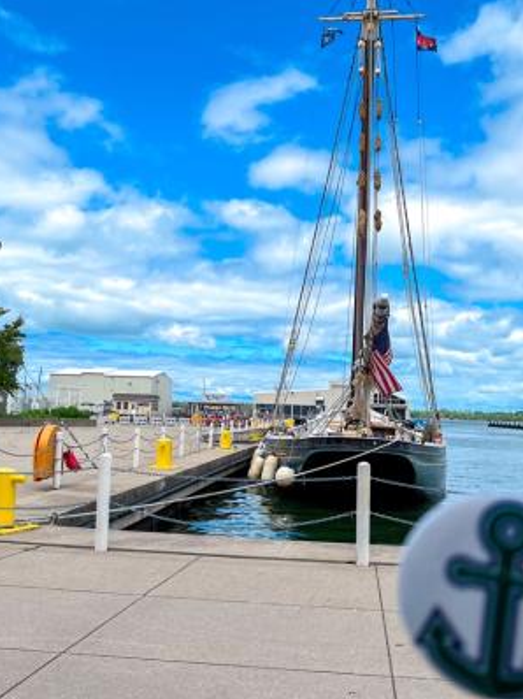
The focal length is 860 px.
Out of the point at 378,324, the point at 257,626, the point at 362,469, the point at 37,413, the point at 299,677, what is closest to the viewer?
the point at 299,677

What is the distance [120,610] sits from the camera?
6984 millimetres

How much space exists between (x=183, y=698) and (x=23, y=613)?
2.33 metres

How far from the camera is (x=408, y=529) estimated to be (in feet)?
64.7

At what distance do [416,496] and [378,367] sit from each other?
383 centimetres

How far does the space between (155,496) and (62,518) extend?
21.9ft

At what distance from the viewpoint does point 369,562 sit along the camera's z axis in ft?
31.6

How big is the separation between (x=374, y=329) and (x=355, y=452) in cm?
309

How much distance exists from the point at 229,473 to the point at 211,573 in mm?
23117

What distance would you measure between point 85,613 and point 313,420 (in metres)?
22.1

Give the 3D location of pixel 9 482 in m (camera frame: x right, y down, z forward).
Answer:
(-3.22, 1.70, 11.08)

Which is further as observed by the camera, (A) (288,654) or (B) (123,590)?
(B) (123,590)

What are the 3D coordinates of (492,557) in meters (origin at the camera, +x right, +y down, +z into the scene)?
(0.31, 0.28, 1.15)

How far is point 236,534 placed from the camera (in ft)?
57.3

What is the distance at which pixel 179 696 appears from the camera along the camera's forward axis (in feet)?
16.1

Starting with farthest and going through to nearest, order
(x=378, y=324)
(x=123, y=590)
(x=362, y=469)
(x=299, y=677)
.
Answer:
(x=378, y=324) → (x=362, y=469) → (x=123, y=590) → (x=299, y=677)

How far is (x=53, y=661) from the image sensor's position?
5.48 metres

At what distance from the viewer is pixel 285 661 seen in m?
5.69

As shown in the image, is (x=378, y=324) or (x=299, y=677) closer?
(x=299, y=677)

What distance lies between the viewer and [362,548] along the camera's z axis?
957 cm

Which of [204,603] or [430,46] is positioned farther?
[430,46]

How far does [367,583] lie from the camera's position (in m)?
8.50

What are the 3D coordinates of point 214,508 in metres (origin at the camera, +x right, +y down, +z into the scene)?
(-1.23, 4.21, 22.80)
